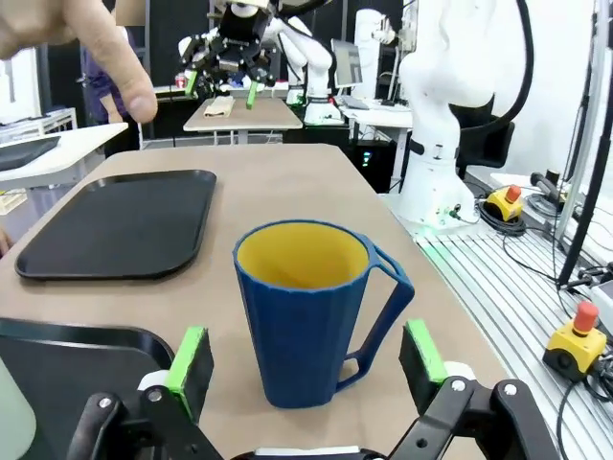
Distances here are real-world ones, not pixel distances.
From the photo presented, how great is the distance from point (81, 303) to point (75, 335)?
63mm

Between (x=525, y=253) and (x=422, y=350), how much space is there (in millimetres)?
759

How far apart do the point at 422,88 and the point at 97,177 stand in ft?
2.419

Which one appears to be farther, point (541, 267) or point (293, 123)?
point (293, 123)

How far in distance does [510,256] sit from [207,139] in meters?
4.232

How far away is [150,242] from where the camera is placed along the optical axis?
1.383 feet

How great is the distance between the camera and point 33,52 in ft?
10.722

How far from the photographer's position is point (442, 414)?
8.3 centimetres

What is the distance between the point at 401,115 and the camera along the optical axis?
203.3 centimetres

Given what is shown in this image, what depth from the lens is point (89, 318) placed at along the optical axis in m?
0.295

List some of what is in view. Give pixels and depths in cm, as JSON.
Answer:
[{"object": "mug", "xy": [305, 326], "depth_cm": 17.9}]

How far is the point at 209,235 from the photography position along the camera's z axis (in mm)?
448

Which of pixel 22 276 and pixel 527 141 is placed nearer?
pixel 22 276

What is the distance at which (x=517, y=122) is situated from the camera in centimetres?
227.0

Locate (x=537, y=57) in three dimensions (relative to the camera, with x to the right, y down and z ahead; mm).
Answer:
(1724, -1319, 1908)

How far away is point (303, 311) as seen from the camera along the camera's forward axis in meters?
0.173

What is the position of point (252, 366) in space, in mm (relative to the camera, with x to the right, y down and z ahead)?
(-43, 105, 264)

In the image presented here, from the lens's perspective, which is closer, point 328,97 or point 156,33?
point 328,97
